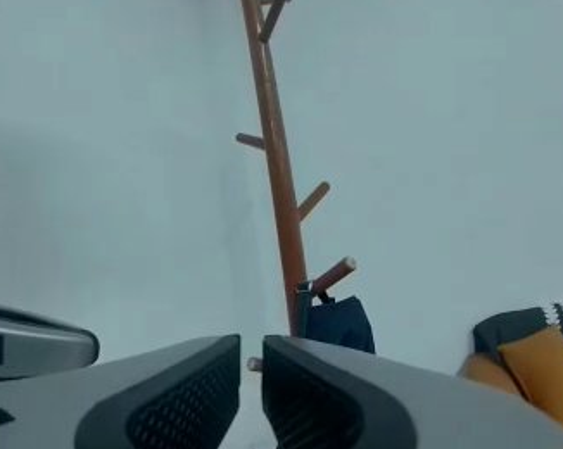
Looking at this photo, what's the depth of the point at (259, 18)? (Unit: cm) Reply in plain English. About 32.4 centimetres.
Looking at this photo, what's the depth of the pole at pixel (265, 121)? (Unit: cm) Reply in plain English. About 33.8 centimetres.
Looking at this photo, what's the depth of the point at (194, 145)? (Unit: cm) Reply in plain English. About 79.6 centimetres.
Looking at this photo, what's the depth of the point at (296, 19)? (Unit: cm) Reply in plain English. About 80.8 centimetres.
